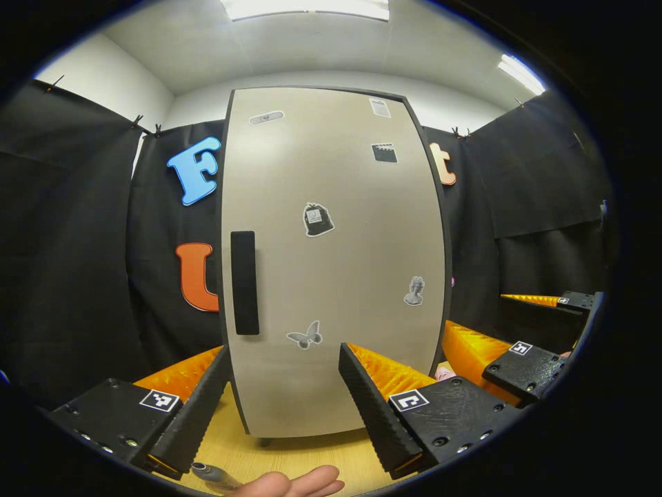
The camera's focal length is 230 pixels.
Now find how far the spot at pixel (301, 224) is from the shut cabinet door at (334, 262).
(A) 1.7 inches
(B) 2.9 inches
B
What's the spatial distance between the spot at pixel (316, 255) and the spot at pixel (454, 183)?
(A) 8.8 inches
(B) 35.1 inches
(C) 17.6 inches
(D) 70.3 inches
B
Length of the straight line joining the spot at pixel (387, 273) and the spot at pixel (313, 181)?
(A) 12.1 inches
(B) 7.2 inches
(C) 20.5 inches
B
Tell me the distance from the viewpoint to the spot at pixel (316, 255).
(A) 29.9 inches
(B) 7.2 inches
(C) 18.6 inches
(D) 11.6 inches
D
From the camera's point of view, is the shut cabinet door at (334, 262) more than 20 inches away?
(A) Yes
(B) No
B
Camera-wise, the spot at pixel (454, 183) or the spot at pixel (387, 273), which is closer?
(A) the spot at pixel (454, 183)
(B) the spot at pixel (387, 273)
B
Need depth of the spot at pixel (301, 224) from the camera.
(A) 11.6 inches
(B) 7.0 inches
A
